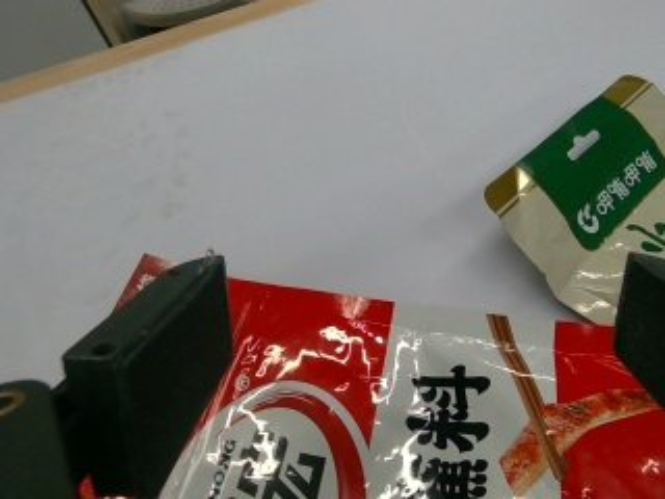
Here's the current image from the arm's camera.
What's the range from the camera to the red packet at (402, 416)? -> 15 cm
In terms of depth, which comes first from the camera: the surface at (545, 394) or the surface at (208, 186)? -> The surface at (545, 394)
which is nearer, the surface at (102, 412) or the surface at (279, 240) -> The surface at (102, 412)
